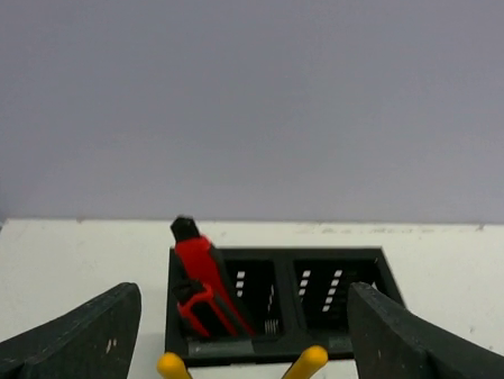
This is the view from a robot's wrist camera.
<question>Which sideways direction, as seen in the image, moves the gripper toward the black container near (292, 317)?</question>
<answer>right</answer>
<question>Does pushing the gripper 7 in ahead make its fingertips overshoot the black container near (292, 317)? Yes or no?</question>
<answer>yes</answer>
